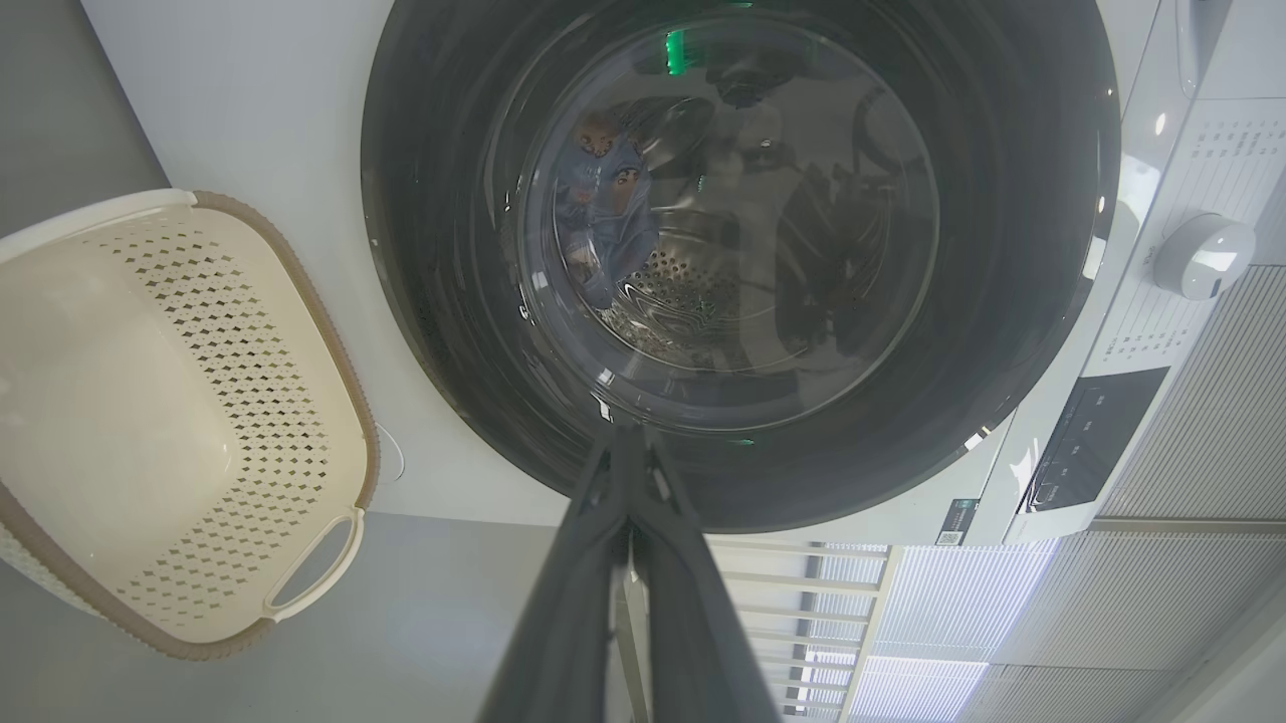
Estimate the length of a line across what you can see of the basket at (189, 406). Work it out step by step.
Physical size: about 29.7 cm
Edges: (189, 193), (189, 658)
Apparent size = 658 - 193 = 465 px
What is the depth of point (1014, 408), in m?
0.331
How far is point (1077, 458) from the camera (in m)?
0.394
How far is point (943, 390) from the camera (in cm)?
34.3
